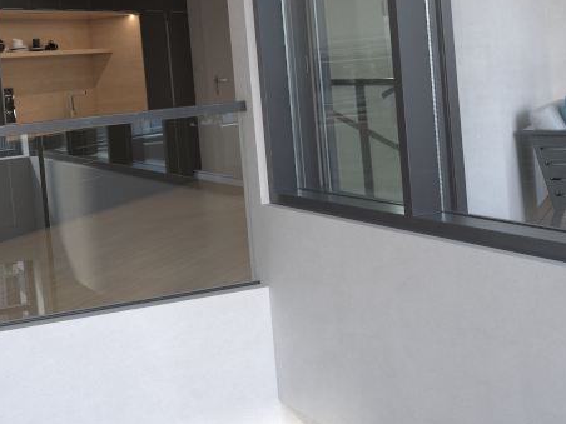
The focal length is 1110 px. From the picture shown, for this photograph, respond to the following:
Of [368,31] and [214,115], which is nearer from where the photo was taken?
[368,31]

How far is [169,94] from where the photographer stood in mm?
11862

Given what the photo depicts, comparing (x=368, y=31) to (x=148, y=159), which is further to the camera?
(x=148, y=159)

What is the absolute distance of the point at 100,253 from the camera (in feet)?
16.8

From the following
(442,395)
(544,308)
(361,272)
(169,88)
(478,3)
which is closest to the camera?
(544,308)

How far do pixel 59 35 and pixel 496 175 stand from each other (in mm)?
7750

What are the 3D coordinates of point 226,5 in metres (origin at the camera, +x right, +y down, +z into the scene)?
(-0.63, -2.29, 12.19)

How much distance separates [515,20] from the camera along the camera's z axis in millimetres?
3677

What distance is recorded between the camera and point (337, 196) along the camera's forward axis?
16.1 feet

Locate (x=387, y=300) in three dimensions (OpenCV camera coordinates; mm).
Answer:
(399, 339, 4360)

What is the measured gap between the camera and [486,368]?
12.5 ft

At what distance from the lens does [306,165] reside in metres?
5.22

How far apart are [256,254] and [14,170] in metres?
1.27

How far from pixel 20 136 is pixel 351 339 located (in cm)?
171

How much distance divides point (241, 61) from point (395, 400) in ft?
6.00

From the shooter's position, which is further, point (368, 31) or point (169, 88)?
point (169, 88)

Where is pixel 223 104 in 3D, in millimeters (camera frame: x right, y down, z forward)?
(-284, -515, 5291)

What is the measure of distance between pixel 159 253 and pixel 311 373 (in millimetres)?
895

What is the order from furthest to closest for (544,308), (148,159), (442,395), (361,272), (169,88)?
(169,88) → (148,159) → (361,272) → (442,395) → (544,308)

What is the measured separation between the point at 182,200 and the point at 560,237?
2.19 metres

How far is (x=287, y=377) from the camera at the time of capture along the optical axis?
5.33m

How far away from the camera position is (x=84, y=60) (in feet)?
37.2

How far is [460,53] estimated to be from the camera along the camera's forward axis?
3981mm
